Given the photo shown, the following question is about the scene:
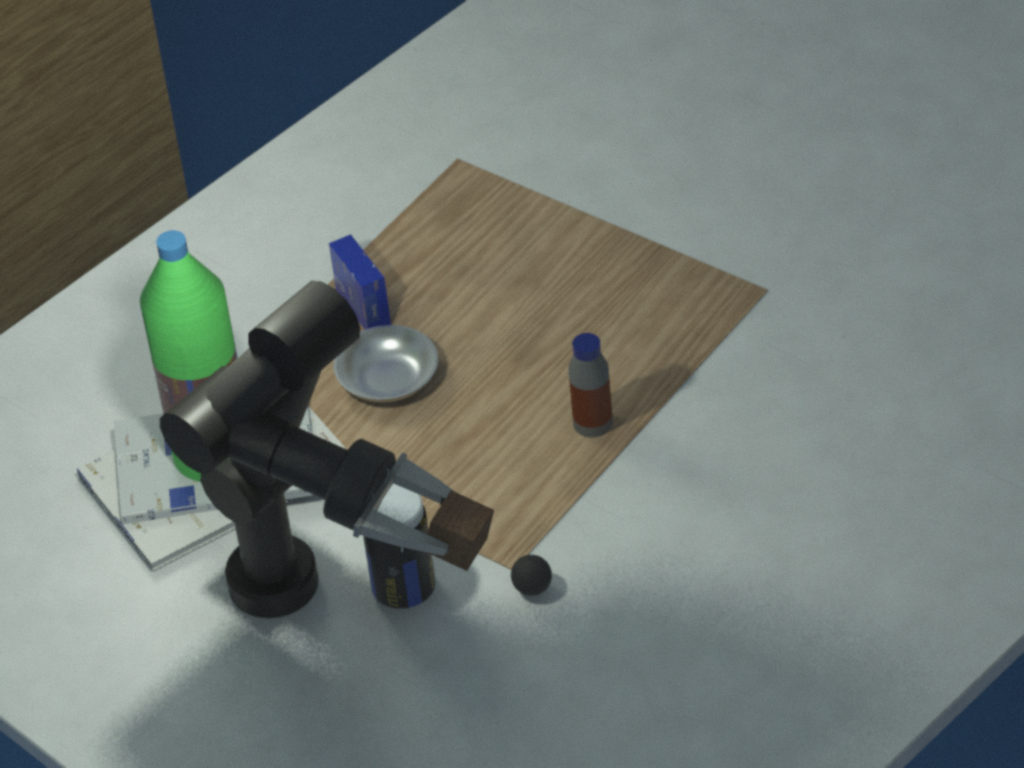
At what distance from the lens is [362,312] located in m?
3.703

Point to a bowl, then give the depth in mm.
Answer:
(387, 363), 3679 mm

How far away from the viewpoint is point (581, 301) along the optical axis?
12.241 feet

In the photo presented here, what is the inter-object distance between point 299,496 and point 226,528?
0.277ft

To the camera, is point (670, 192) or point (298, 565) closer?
point (298, 565)

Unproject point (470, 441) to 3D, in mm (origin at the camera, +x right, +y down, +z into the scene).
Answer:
(-45, 62, 3591)

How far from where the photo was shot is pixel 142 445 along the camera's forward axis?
141.37 inches

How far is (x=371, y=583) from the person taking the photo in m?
3.428

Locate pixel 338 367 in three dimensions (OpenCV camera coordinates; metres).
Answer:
(-0.190, -0.018, 3.654)

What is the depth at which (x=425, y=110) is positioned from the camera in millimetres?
3986

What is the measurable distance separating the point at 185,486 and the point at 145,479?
46mm

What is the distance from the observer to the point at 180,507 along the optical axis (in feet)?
11.558

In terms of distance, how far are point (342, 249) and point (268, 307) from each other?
0.122 meters

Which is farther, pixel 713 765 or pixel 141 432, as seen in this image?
pixel 141 432

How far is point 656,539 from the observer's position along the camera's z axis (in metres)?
3.474

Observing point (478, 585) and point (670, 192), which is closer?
point (478, 585)

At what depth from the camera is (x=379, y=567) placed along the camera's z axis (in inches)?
133.40

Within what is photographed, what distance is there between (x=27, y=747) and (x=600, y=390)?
0.706m

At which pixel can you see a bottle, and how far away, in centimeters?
(590, 387), 352.7 centimeters
